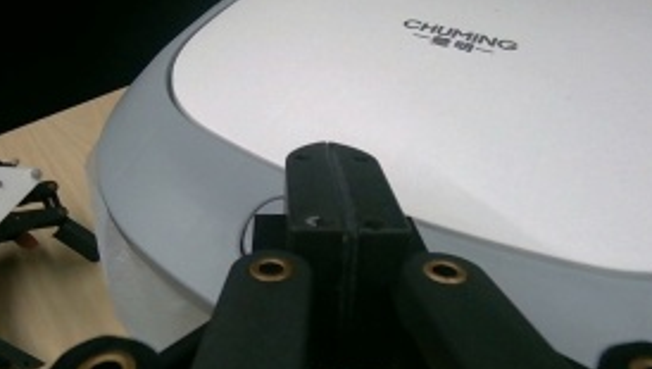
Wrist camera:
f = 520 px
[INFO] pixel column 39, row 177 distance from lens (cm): 31.9
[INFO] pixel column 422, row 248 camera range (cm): 8.6
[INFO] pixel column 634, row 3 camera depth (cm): 19.8
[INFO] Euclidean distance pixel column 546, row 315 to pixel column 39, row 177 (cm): 32.0
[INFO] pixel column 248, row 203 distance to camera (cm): 12.2
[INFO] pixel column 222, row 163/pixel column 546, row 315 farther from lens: pixel column 222, row 163
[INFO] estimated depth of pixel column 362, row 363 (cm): 8.5
